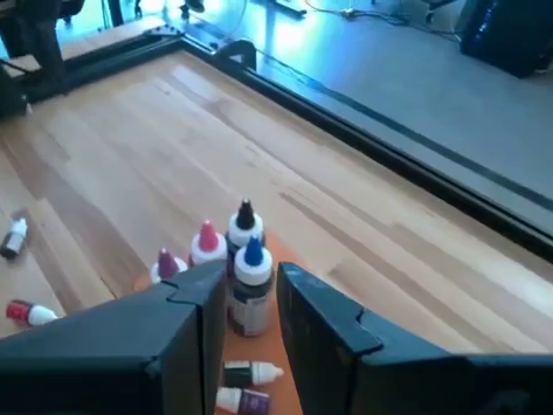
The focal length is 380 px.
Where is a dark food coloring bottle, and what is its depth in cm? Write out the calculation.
Position in the image: (14, 241)
Edges: (6, 257), (25, 219)
Size in the image = √((25 − 6)² + (257 − 219)²) = 42 px
Real size ≈ 4.8 cm
Depth = focal length × real size / size in the image = 380 × 4.8 / 42 = 43.4 cm
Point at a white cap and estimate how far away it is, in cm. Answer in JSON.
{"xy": [229, 395], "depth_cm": 29.3}
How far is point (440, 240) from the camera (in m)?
0.407
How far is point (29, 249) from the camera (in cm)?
41.5
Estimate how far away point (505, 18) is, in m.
2.318
